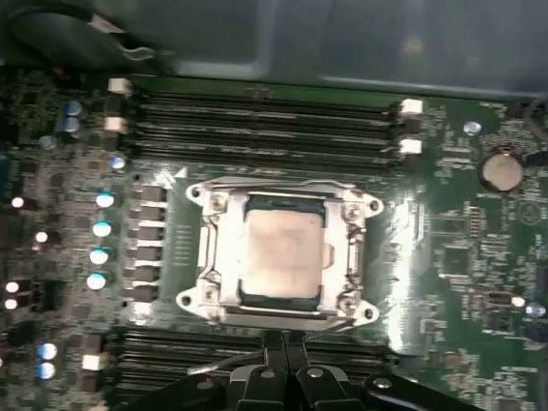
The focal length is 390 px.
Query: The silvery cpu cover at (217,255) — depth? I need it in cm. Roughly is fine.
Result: Around 19 cm
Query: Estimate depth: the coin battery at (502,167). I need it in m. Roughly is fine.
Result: Around 0.20 m
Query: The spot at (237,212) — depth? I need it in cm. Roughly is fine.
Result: Around 19 cm
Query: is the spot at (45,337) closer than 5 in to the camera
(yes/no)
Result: No
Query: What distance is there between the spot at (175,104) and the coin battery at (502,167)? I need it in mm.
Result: Around 175 mm
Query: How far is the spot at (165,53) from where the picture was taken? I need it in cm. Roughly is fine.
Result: Around 19 cm
